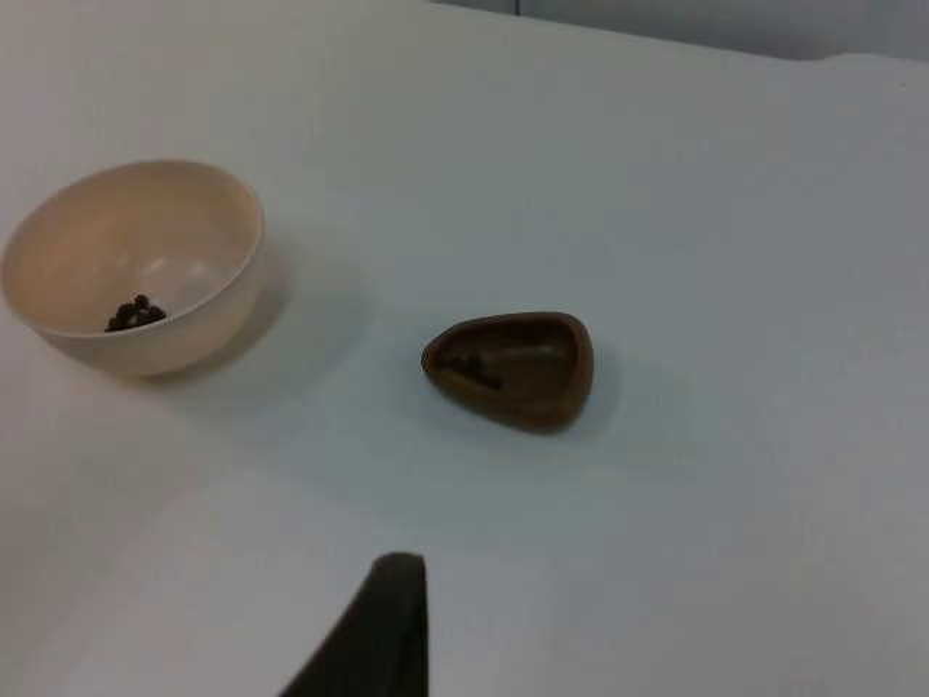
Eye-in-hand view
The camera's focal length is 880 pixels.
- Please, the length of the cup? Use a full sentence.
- In real life, the cup is about 9.2 cm long.
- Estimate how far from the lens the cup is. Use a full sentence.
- The estimated depth of the cup from the camera is 50.0 cm.
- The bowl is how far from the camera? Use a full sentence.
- Seen from the camera, the bowl lies at a depth of 56.0 cm.
